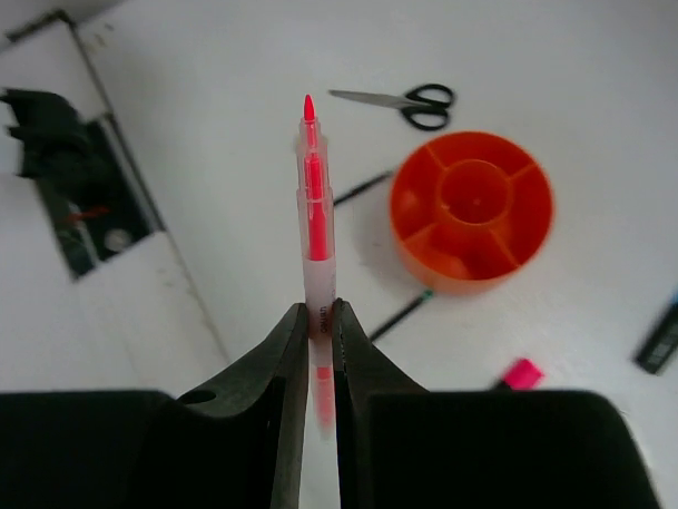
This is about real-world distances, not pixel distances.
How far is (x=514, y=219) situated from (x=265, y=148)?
1.006ft

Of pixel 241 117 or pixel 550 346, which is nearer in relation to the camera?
pixel 550 346

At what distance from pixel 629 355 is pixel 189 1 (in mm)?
721

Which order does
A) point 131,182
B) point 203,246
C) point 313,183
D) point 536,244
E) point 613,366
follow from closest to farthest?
point 313,183 → point 536,244 → point 613,366 → point 203,246 → point 131,182

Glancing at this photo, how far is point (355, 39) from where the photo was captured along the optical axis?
1.908ft

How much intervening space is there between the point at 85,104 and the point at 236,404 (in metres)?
0.67

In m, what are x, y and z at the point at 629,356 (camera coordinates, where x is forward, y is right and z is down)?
(0.432, 0.288, 0.102)

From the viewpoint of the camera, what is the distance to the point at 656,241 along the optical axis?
1.513ft

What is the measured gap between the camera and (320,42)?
0.59 m

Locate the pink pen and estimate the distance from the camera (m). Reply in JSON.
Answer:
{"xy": [314, 207], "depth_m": 0.121}

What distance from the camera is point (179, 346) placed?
491 millimetres

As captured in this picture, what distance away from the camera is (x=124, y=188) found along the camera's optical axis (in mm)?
558

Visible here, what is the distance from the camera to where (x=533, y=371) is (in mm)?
426

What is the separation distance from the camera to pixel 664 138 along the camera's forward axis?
0.49 m

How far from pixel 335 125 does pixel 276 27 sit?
182mm

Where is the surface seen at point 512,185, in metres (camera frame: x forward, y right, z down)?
(0.415, 0.164, -0.065)

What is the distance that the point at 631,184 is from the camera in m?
0.48

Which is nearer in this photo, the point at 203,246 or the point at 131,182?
the point at 203,246
